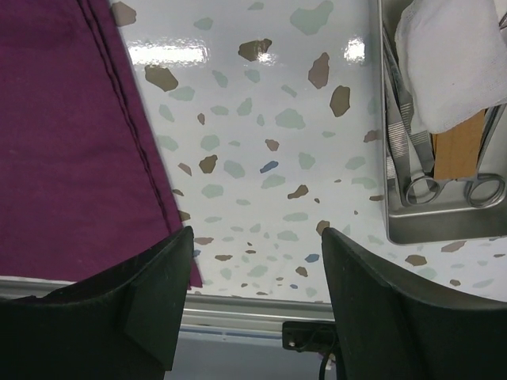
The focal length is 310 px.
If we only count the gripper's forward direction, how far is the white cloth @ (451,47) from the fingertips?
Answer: 2.5 in.
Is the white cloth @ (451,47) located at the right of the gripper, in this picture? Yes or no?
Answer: yes
